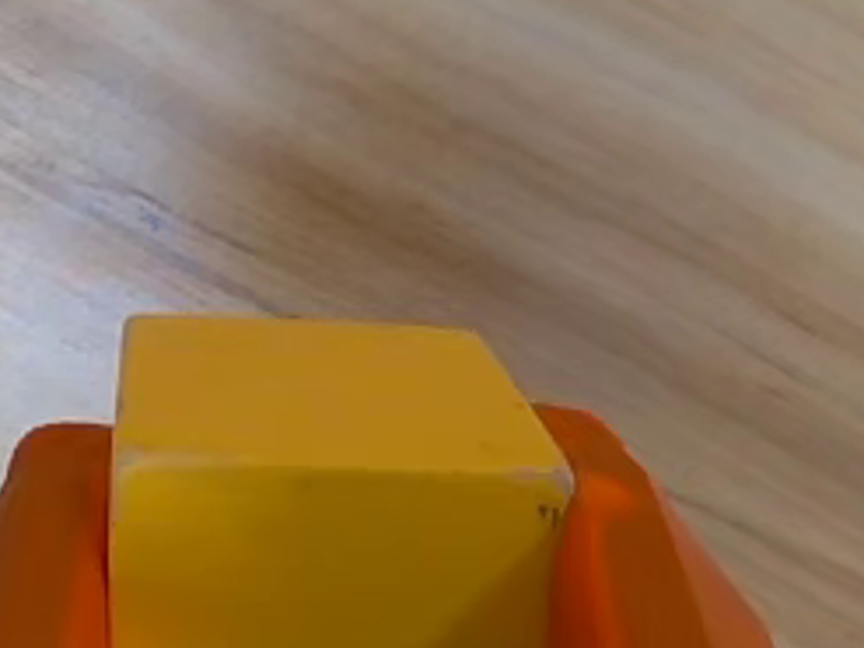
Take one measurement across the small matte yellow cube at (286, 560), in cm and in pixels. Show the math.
Actual size ≈ 3.9 cm
Endpoints: (112, 552), (545, 574)
Size in pixels = √((545 − 112)² + (574 − 552)²) = 434 px
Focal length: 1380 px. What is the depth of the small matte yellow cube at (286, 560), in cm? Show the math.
Distance from the camera = focal length × actual size ÷ size in pixels = 1380 × 3.9 ÷ 434 = 12.4 cm
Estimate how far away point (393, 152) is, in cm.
22.8
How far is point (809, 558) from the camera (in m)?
0.248
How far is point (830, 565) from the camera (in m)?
0.248
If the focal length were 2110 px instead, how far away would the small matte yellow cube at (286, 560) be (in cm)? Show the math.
Distance from the camera = focal length × actual size ÷ size in pixels = 2110 × 3.9 ÷ 434 = 19.0 cm
